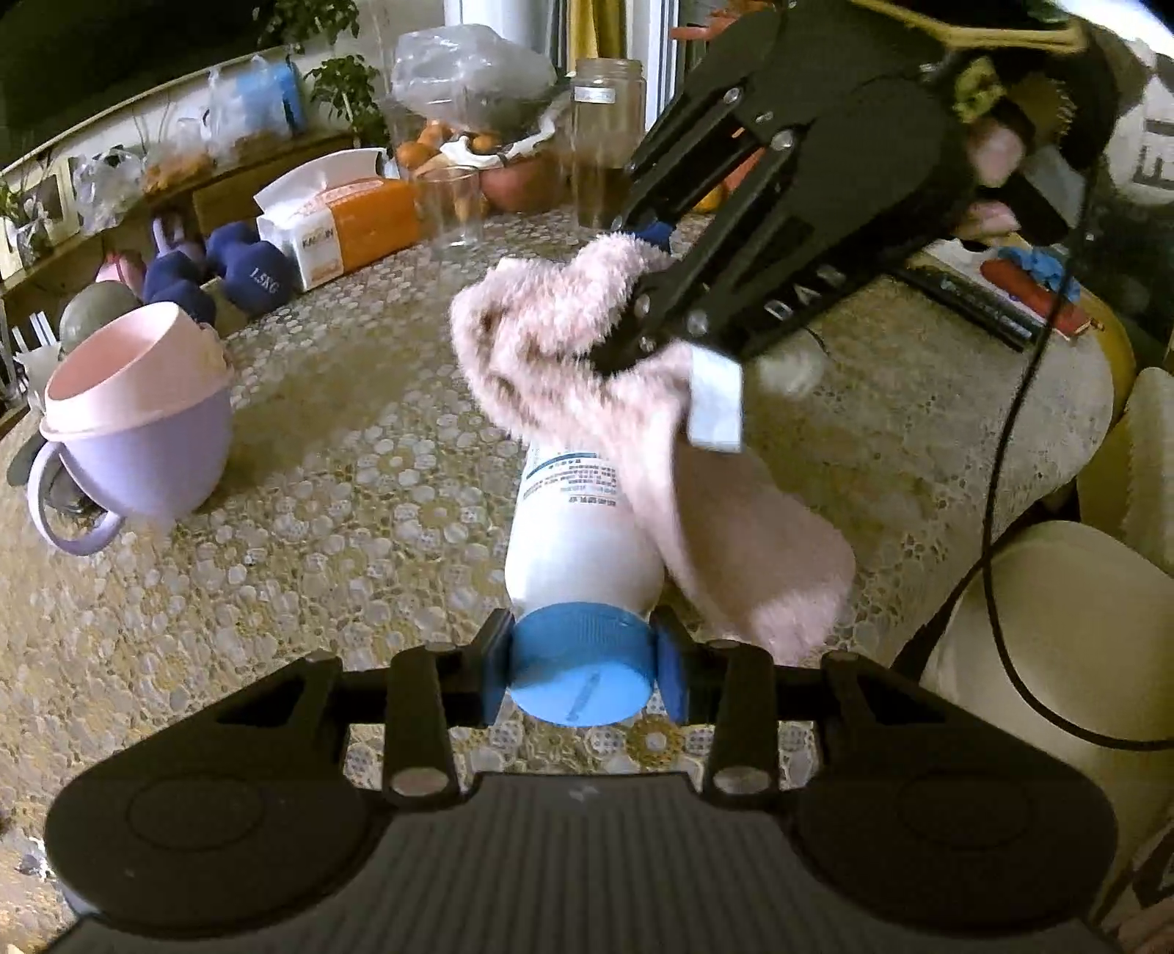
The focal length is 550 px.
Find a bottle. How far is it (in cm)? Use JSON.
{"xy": [585, 574], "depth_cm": 14.6}
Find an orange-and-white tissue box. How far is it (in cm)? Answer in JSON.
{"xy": [332, 213], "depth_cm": 39.4}
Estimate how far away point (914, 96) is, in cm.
7.9
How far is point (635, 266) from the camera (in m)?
0.148
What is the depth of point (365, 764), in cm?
16.4
